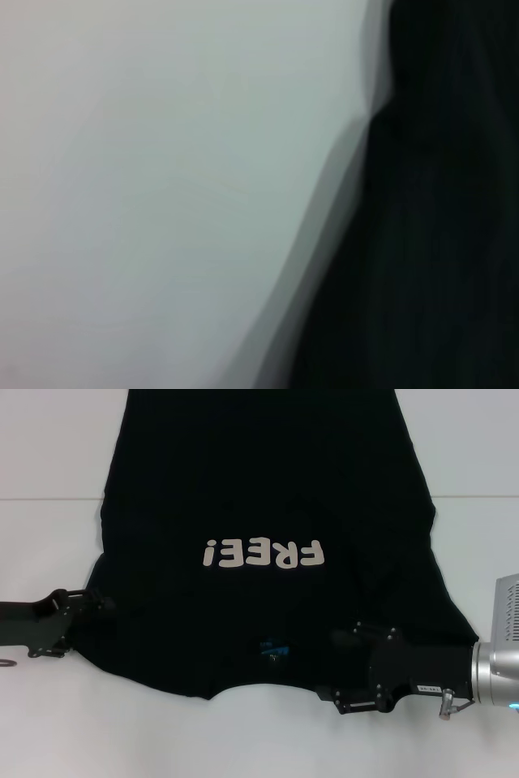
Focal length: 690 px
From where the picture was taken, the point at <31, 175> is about 14.8 cm away.
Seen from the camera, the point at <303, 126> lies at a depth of 22.6 cm.
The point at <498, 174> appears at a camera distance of 28.1 cm.
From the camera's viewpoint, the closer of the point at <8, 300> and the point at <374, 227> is the point at <8, 300>.
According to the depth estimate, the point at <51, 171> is 15.2 cm from the camera.
